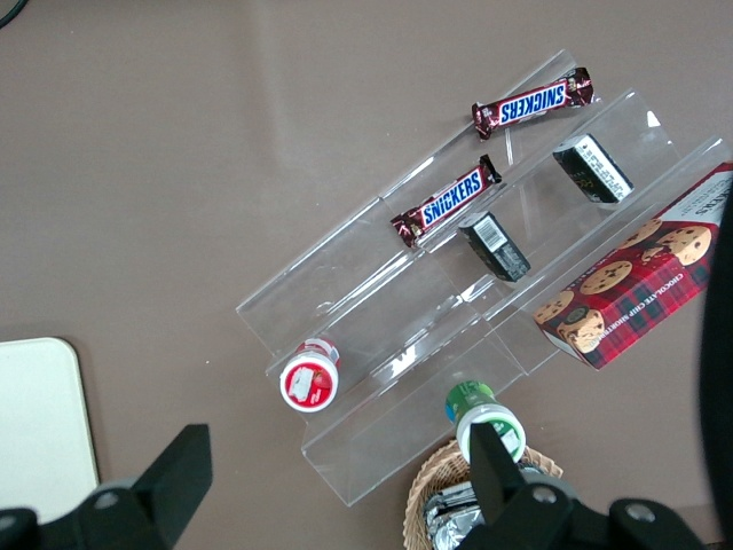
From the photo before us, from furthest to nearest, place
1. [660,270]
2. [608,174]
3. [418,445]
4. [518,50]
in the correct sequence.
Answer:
[518,50] → [418,445] → [608,174] → [660,270]

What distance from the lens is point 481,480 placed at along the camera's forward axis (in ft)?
0.411

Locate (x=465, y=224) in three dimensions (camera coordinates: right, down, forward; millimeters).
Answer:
(89, -46, 439)

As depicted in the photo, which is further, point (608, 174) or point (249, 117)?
point (249, 117)

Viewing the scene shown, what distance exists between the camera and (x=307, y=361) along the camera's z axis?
0.419 metres

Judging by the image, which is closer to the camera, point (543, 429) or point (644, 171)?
point (644, 171)

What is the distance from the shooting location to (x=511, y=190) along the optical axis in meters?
0.556

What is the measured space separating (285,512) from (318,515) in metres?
0.045

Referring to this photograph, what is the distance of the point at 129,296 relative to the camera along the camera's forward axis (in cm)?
58.5

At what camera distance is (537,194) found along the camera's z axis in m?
0.586

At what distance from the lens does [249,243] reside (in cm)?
58.3

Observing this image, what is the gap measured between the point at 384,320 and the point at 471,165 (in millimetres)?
227

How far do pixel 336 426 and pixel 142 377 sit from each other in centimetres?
27.5

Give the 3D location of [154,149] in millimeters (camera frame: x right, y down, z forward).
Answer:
(-273, -152, 569)

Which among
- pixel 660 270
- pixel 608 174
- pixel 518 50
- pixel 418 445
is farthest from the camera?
pixel 518 50

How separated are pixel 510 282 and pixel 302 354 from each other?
0.219m

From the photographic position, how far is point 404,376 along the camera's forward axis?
0.507 m

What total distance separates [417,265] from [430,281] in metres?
0.027

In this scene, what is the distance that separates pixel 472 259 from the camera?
0.596 m

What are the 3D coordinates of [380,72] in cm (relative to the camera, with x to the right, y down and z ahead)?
(0.9, -24.8, 56.7)

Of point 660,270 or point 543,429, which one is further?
point 543,429

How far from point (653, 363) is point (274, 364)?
491 mm

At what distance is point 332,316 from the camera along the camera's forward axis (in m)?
0.586
